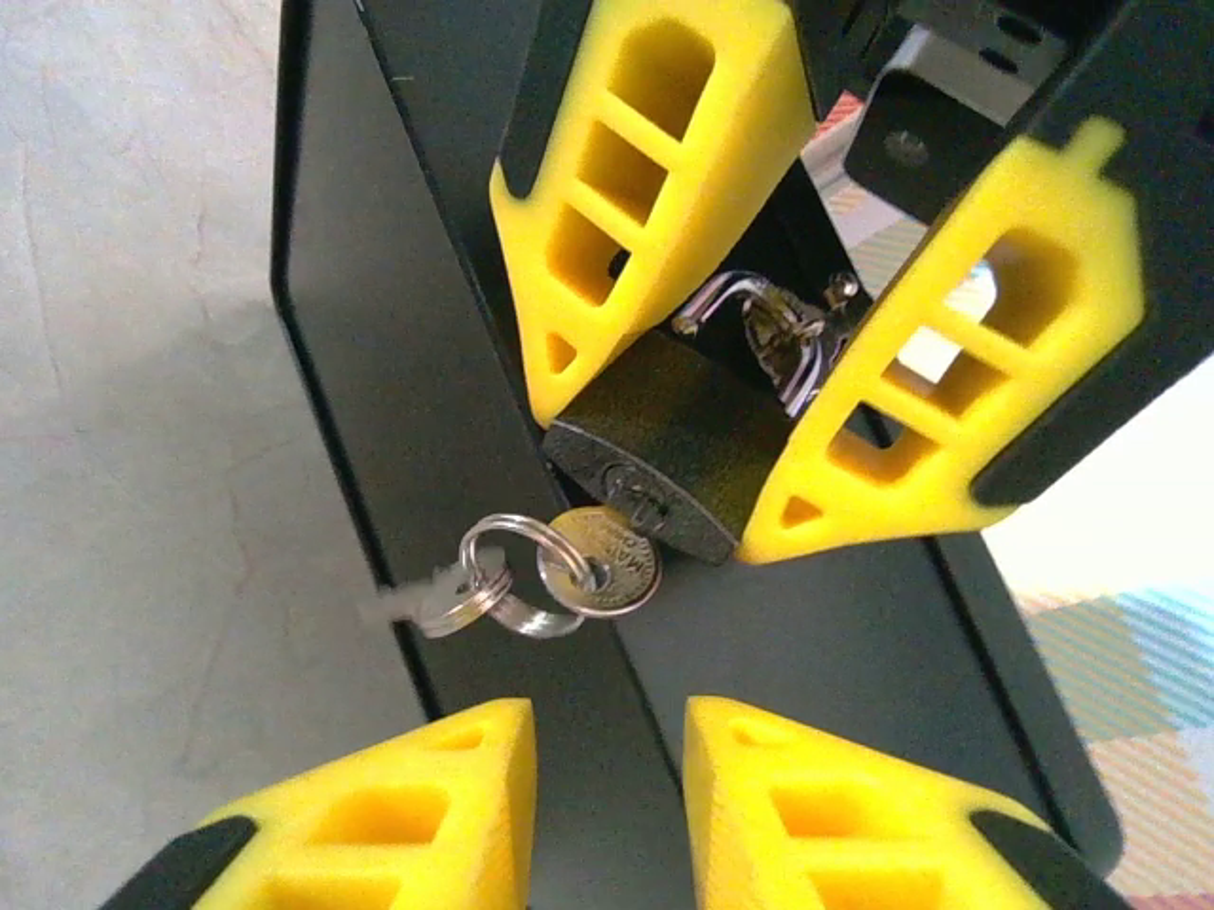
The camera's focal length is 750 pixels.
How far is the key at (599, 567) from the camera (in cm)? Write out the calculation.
True size ≈ 1.8 cm
Opposite edges: (550, 525), (642, 604)
Size in pixels = √((642 − 550)² + (604 − 525)²) = 121 px
Depth = focal length × true size / size in pixels = 750 × 1.8 / 121 = 11.2 cm
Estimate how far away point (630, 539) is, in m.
0.11
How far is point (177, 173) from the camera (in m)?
0.28
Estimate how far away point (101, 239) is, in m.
0.24
